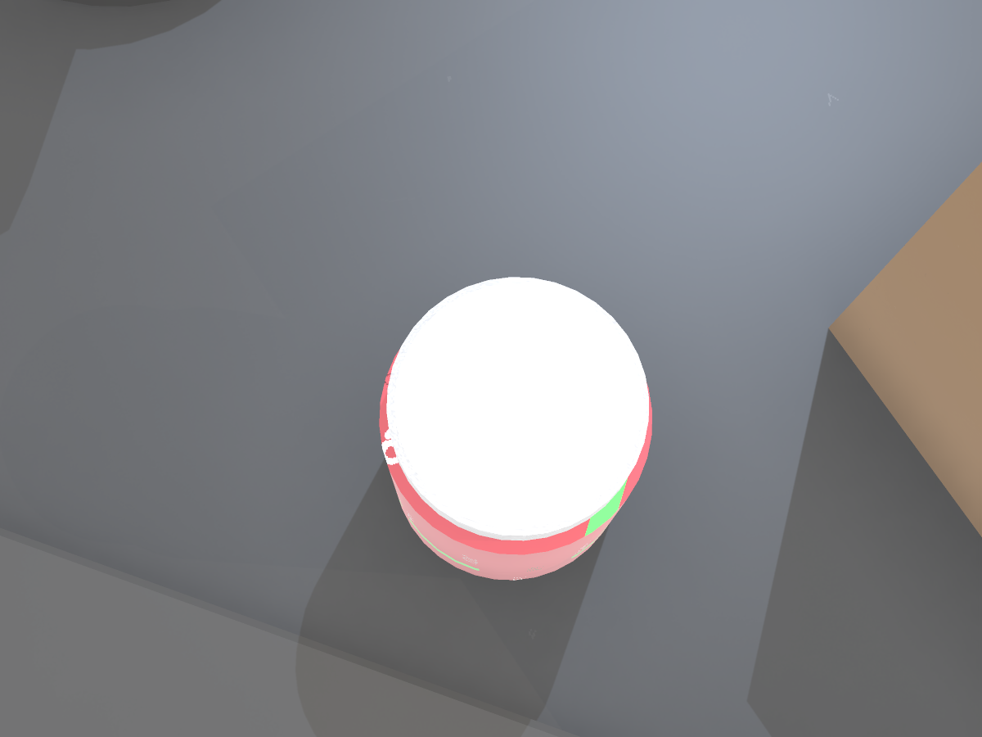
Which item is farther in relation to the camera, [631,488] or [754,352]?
[754,352]

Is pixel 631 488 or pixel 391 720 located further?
pixel 391 720

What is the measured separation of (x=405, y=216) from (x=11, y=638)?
0.163 metres

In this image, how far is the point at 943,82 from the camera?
514mm

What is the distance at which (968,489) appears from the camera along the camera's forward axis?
47.3cm

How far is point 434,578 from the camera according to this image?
0.483 metres

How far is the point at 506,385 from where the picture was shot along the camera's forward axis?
38.9cm

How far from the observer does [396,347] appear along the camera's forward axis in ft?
1.627

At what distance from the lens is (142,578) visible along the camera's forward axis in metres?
0.482

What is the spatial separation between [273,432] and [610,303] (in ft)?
0.343

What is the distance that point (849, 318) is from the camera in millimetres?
477

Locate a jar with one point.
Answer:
(515, 426)

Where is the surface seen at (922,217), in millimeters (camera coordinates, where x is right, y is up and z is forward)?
(128, 45, 505)

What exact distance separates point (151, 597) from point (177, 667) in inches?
0.81

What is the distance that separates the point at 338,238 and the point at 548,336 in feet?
0.423

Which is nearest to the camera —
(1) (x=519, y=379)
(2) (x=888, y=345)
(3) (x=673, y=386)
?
(1) (x=519, y=379)

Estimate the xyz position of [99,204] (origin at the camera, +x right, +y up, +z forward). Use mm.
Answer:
(-115, 48, 503)

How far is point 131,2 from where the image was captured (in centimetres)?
50.9
